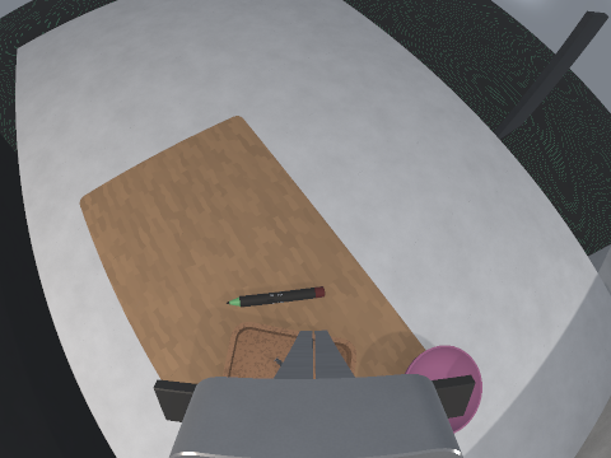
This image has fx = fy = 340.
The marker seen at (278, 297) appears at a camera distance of 46 cm.
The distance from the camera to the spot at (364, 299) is 49 cm.
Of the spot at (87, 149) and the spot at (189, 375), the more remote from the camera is the spot at (87, 149).
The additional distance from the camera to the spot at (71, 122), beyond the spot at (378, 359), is 11 cm.
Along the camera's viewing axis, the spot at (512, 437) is 41 cm out.
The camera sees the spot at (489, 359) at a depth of 47 cm.
